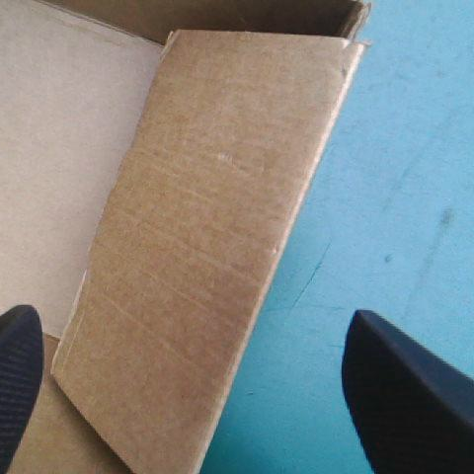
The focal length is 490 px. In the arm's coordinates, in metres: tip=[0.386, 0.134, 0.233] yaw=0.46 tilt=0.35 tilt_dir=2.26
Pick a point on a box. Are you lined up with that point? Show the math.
Box: pixel (10, 103)
Going straight down, the gripper lands at: (212, 266)
Error right in the picture ≈ -0.117 m
Error up in the picture ≈ 0.090 m
Picture right, in the arm's axes = (cos(yaw), sin(yaw)) = (cos(0.46), sin(0.46)) = (0.896, 0.444)
Picture up, in the arm's axes = (-sin(yaw), cos(yaw)) = (-0.444, 0.896)
Move = error right * picture right + error up * picture up = -0.117 * (0.896, 0.444) + 0.090 * (-0.444, 0.896) = (-0.145, 0.029) m
Target = tip + move = (0.386, 0.134) + (-0.145, 0.029) = (0.241, 0.163) m
Length of the move = sqrt((-0.145)^2 + 0.029^2) = 0.148 m
Lined up (within 0.02 m)? 0.148 >= 0.02, so no
